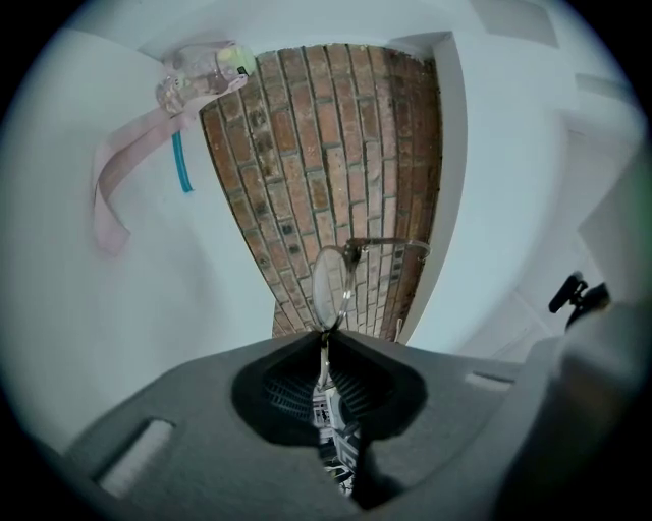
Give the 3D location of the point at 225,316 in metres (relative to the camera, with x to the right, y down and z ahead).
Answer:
(-0.241, 0.139, 0.311)

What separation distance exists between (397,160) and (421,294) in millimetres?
657

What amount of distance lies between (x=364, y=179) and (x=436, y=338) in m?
1.32

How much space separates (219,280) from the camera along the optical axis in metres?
0.32

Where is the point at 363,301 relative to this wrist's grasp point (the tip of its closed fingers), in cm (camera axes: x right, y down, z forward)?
(17.9, 17.9, 67.9)

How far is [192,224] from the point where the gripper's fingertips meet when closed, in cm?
34.1

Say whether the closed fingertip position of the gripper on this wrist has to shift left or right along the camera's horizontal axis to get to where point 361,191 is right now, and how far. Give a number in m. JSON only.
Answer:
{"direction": "right", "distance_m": 0.097}

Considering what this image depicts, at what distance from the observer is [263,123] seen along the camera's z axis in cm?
30.2

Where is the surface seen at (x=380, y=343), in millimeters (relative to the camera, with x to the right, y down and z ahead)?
(30, 49, 79)

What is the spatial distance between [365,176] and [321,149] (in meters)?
0.15

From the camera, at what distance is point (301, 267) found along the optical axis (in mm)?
574

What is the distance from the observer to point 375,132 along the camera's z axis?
14.25 inches

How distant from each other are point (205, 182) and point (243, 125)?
178 mm

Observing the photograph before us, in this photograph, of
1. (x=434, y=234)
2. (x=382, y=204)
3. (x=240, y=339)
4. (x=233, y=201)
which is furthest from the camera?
(x=434, y=234)

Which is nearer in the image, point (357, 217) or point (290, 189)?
point (290, 189)

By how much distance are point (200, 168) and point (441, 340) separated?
181.7 cm

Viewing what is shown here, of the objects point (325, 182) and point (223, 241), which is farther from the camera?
point (325, 182)

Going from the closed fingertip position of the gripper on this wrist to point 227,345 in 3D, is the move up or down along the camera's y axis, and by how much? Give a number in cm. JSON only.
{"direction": "down", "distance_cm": 14.7}

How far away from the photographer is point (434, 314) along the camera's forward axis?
0.75 metres

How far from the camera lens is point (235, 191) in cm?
38.1

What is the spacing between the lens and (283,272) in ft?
1.88

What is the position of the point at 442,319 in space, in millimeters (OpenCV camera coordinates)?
(729, 388, 809)

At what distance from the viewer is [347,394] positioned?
8.3cm

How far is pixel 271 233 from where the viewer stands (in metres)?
0.48

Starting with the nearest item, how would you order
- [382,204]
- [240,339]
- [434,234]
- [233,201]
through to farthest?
[240,339], [233,201], [382,204], [434,234]

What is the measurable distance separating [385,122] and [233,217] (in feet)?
1.76
